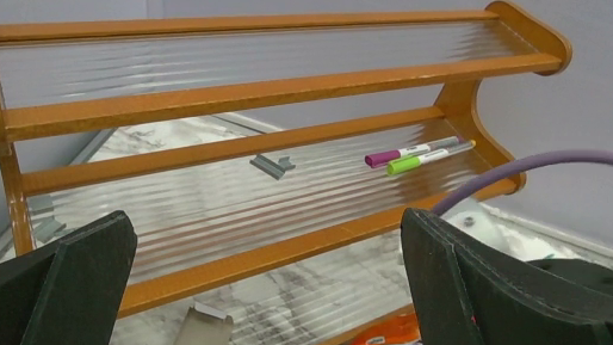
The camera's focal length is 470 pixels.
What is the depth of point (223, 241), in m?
0.377
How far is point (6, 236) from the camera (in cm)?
50.9
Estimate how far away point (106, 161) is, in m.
0.401
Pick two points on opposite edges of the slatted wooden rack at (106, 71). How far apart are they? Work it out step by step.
Physical size ≈ 19.7 cm
Opposite edges: (267, 16), (270, 268)
Size in the image = √((270 - 267)² + (268 - 16)²) = 252 px
